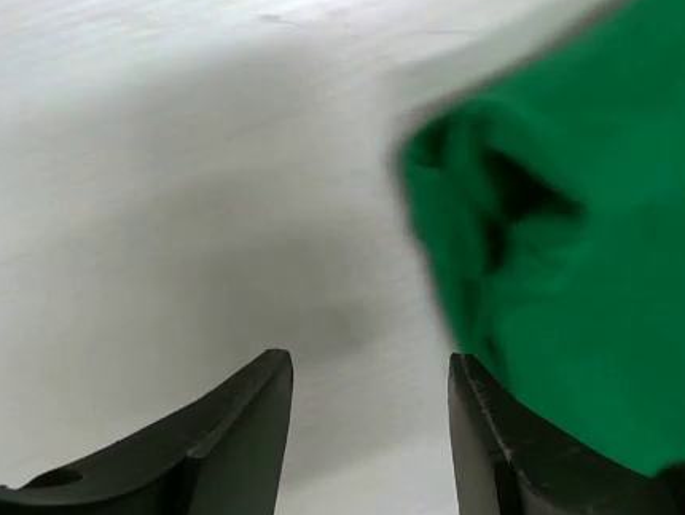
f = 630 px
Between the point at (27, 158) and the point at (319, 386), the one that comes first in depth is the point at (27, 158).
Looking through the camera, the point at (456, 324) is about 217 millimeters away.
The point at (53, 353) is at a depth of 199 millimeters.
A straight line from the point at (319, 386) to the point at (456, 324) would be 53 millimeters long.
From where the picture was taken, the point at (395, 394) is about 228 millimeters away.
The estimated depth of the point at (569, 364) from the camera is 219 millimeters.
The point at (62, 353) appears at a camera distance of 199 millimeters.
